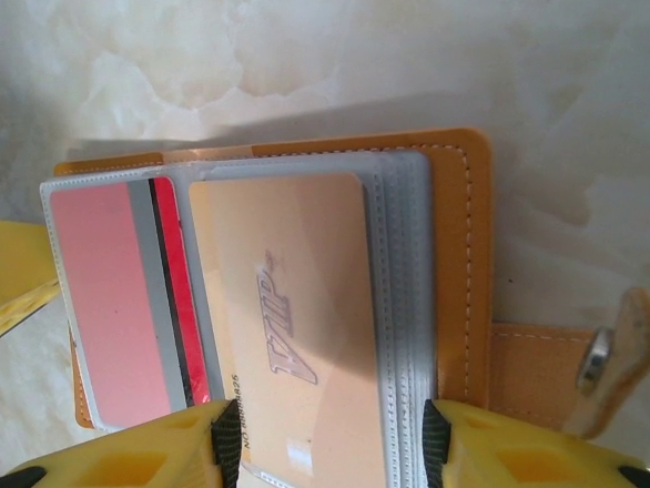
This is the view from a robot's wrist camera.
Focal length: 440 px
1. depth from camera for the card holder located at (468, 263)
89mm
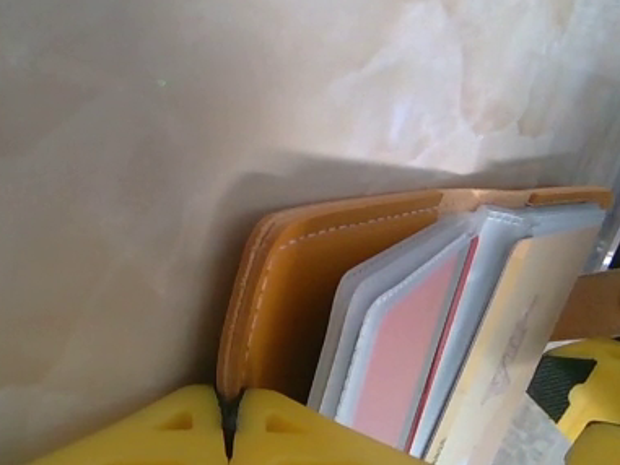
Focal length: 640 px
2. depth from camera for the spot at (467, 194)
137mm
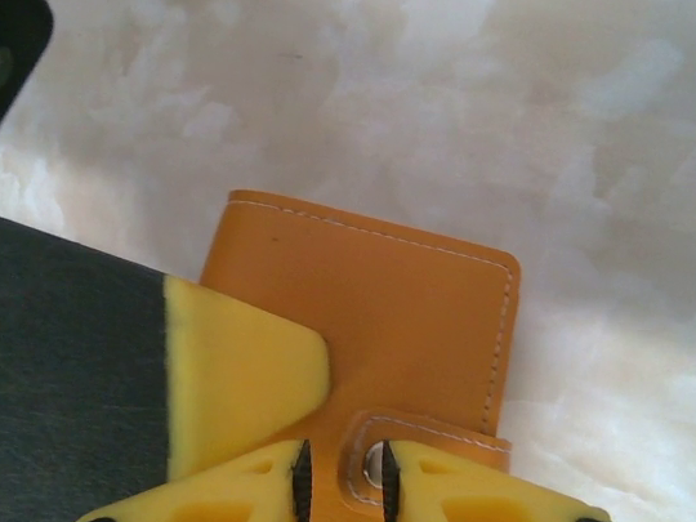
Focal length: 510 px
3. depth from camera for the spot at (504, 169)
145mm
